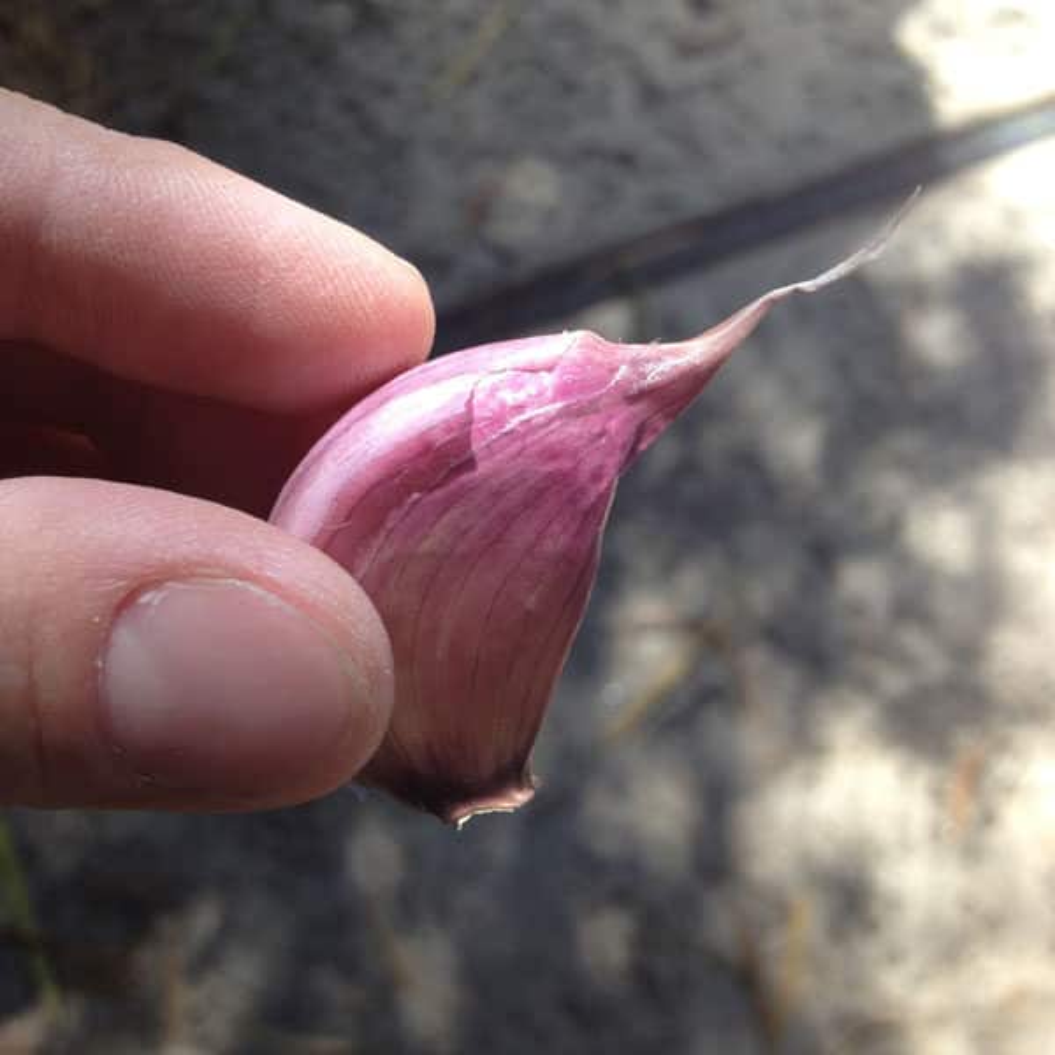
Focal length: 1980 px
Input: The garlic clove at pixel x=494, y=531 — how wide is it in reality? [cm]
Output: 1.7cm
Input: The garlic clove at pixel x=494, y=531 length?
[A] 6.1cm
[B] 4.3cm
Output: B
